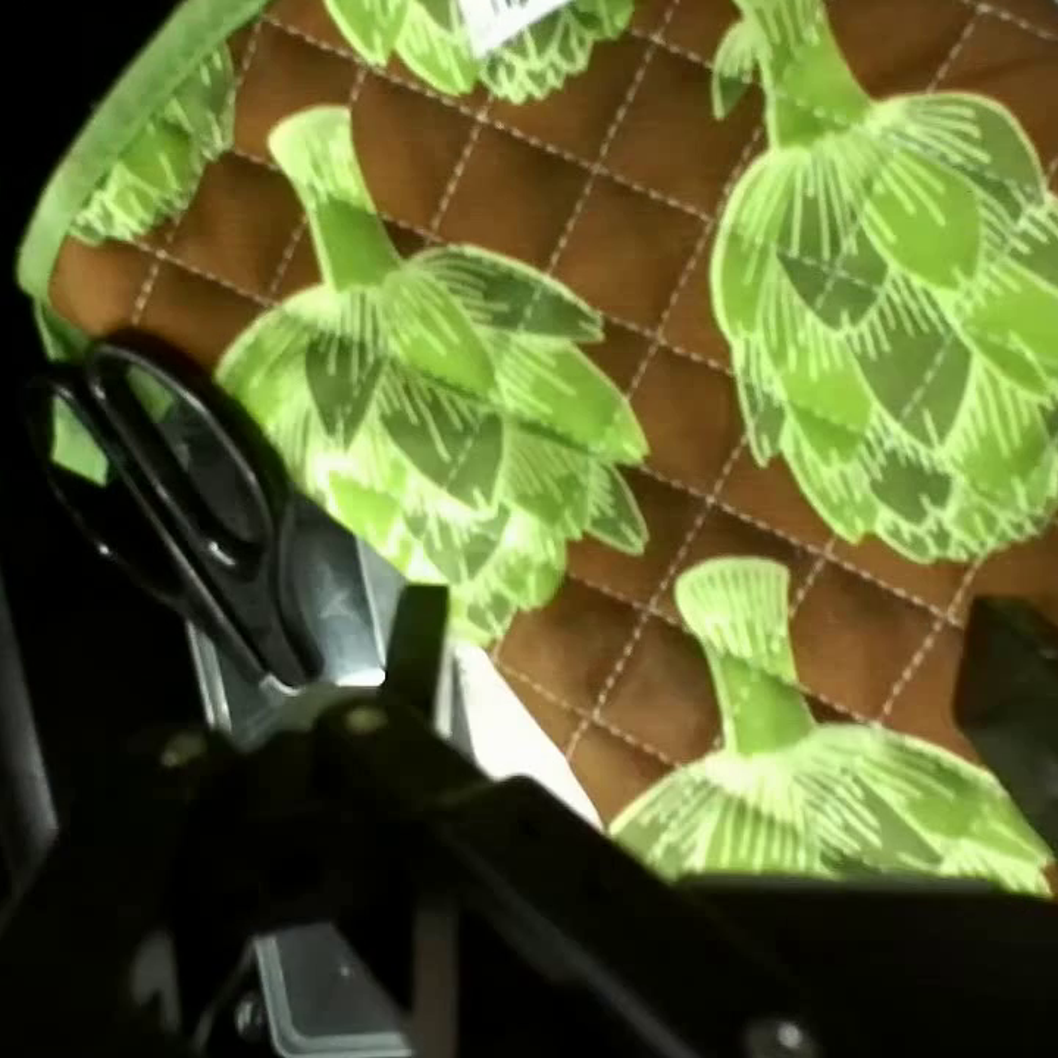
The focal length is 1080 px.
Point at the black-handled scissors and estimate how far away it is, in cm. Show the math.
Location: (181, 497)
Edges: (69, 363), (317, 649)
Size in pixels = sqrt((317 - 69)**2 + (649 - 363)**2) = 379 px
True size ~ 7.3 cm
Depth = focal length * true size / size in pixels = 1080 * 7.3 / 379 = 20.8 cm
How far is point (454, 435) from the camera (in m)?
0.197
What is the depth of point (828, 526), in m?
0.187
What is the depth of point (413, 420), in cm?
19.7
